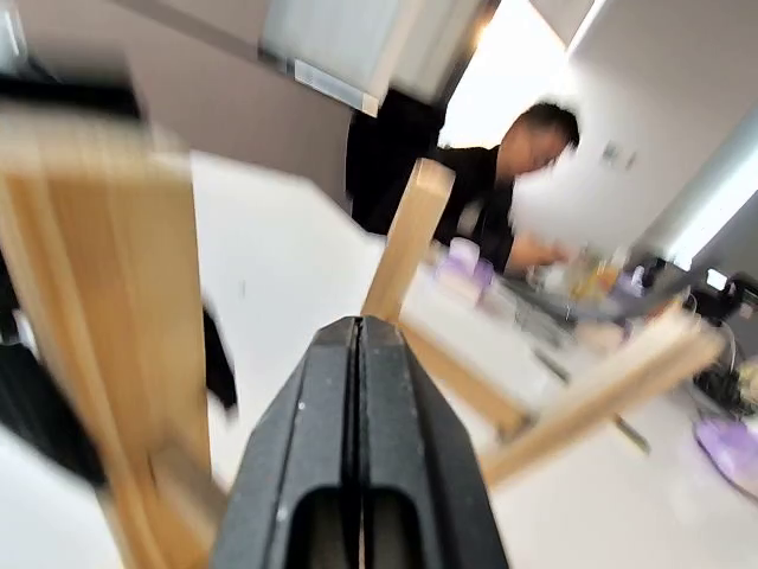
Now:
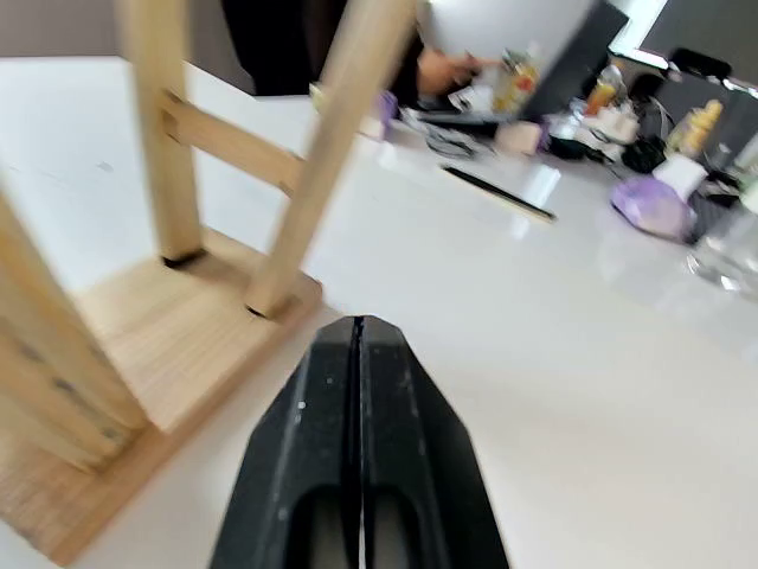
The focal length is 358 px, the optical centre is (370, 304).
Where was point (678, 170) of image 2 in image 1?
out of view
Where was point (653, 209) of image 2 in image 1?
[748, 467]
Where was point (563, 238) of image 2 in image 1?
[660, 479]
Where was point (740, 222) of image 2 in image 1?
out of view
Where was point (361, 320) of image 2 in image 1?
on the gripper
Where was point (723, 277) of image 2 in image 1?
out of view
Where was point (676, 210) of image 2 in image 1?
out of view
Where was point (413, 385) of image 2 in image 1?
on the gripper
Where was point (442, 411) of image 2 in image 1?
on the gripper
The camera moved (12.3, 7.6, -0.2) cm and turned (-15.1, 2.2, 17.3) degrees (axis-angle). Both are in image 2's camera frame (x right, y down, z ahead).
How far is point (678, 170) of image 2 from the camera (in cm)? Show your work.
Match in image 1: out of view, so can't triangulate
Depth by eye: about 60.1 cm
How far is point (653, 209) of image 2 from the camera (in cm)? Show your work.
Match in image 1: (748, 467)
Lens distortion: too large to triangulate
Depth by eye: about 59.9 cm
